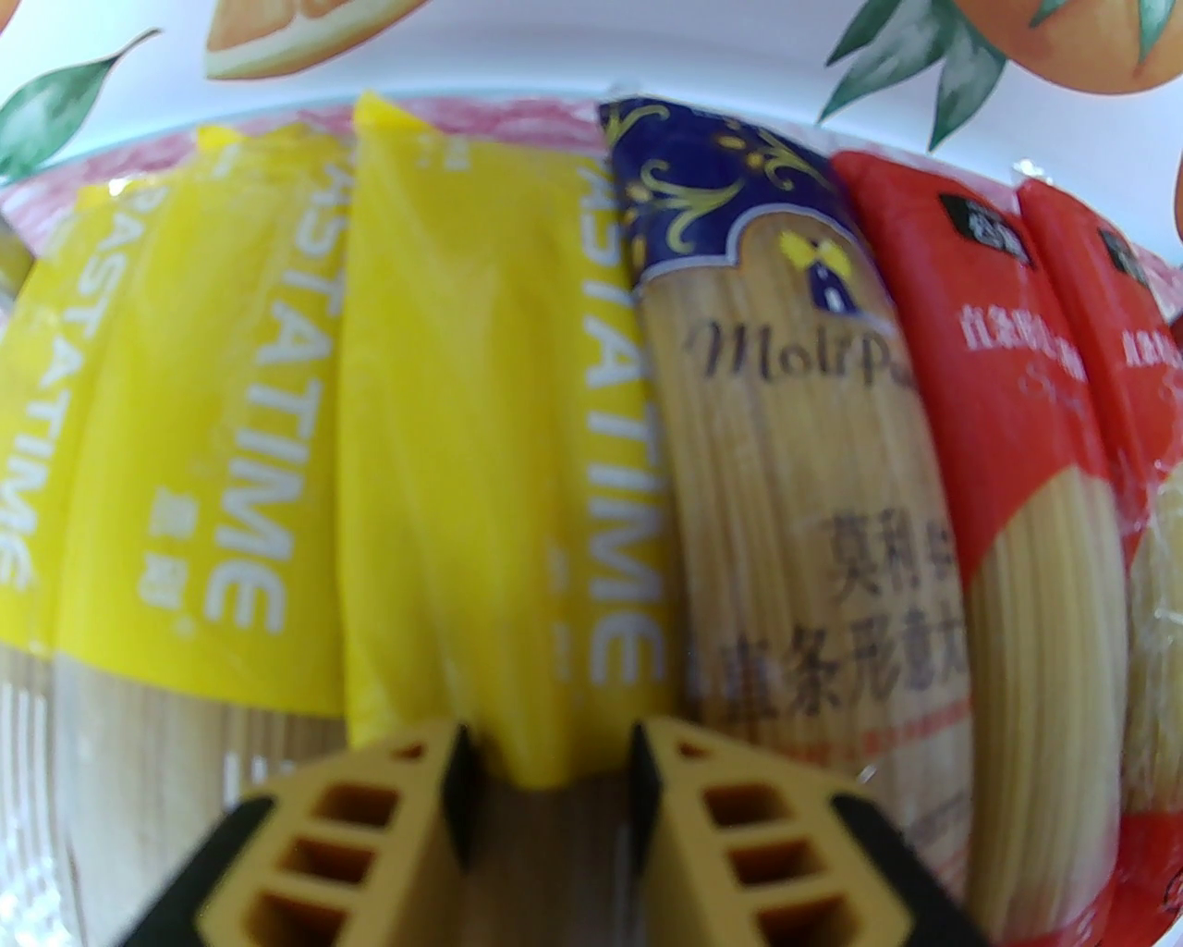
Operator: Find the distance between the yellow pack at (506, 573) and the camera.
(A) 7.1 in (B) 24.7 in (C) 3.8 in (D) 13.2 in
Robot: (C) 3.8 in
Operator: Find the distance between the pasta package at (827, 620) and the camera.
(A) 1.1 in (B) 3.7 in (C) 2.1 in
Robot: (B) 3.7 in
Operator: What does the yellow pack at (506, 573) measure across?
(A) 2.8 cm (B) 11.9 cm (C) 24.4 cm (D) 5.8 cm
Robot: (D) 5.8 cm
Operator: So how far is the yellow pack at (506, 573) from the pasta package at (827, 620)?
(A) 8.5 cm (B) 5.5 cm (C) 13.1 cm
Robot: (B) 5.5 cm
